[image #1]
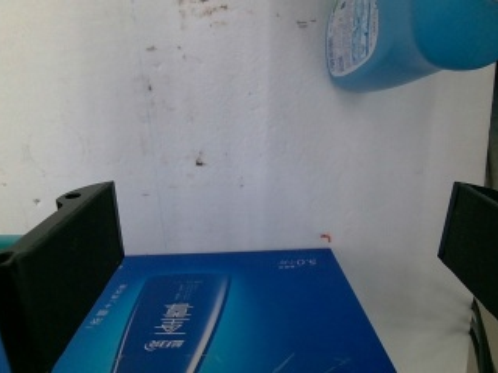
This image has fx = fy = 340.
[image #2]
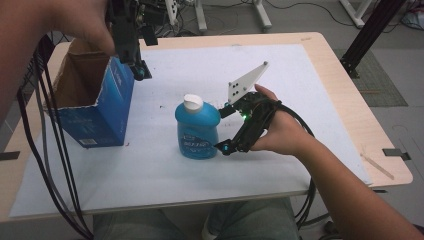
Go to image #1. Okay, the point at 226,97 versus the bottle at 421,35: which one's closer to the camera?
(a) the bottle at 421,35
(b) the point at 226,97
(a)
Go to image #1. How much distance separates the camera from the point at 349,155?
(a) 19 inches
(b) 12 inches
(b)
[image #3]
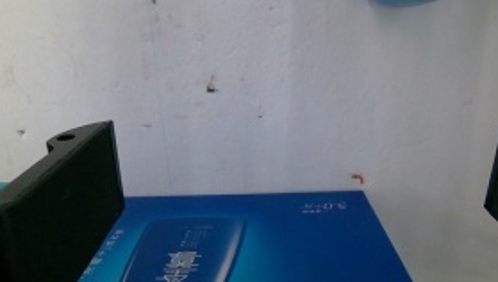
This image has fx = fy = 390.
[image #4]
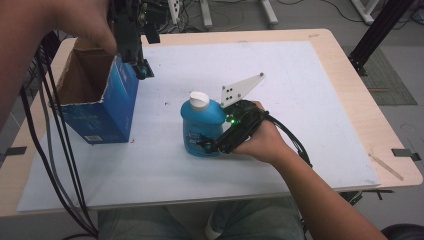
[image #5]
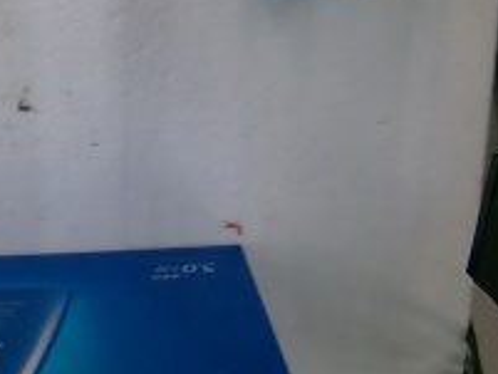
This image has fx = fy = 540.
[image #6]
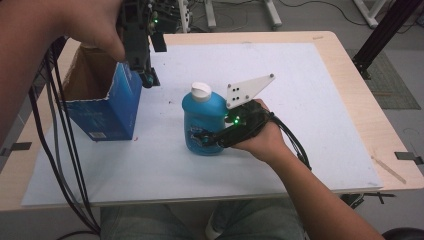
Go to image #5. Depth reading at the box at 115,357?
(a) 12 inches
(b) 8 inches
(b)
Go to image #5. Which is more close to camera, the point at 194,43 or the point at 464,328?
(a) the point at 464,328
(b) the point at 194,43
(b)
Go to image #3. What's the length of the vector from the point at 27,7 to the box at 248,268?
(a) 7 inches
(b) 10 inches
(b)
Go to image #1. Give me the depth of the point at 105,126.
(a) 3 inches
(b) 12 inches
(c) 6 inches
(b)
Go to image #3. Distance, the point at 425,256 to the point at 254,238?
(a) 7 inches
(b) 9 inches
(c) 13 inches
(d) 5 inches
(a)
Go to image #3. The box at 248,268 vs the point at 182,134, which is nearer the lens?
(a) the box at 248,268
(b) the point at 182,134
(a)
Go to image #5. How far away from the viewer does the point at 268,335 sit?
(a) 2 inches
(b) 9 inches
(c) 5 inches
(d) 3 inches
(b)
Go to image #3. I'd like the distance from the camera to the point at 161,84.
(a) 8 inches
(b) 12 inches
(b)
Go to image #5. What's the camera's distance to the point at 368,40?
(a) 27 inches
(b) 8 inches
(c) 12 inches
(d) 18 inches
(c)
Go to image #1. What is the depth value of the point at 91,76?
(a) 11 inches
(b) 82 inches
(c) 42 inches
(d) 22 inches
(a)
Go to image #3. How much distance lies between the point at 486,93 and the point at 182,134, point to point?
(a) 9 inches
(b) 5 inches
(a)
